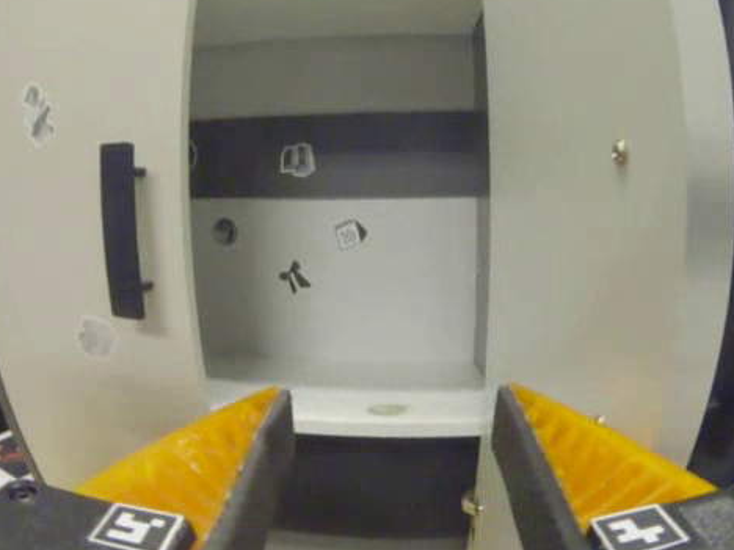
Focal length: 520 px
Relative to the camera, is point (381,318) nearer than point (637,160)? No.
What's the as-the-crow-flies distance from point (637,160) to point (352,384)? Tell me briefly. approx 0.484m
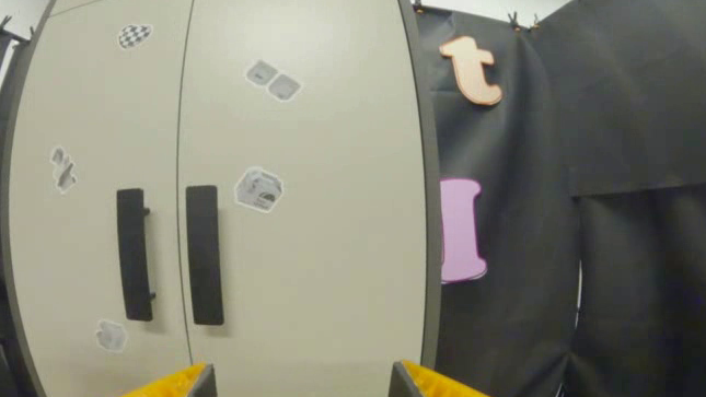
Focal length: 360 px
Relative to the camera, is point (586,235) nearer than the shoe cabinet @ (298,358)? No.
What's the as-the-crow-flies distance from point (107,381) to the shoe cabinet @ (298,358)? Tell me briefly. approx 0.255m
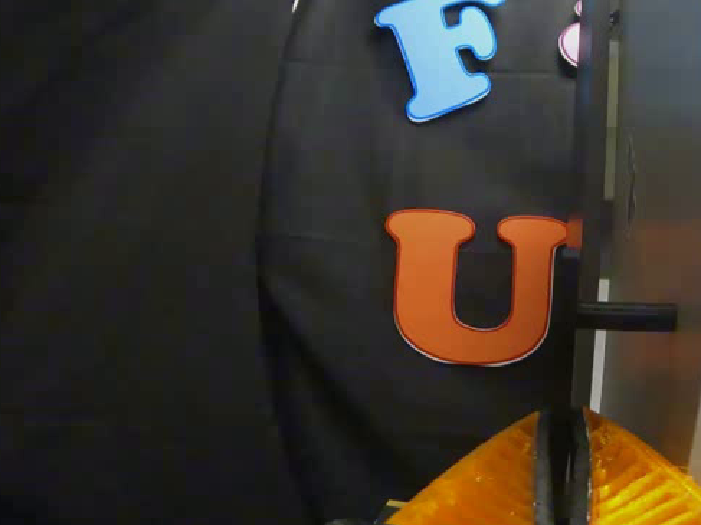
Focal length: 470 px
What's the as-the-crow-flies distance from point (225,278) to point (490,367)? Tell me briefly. approx 0.433m
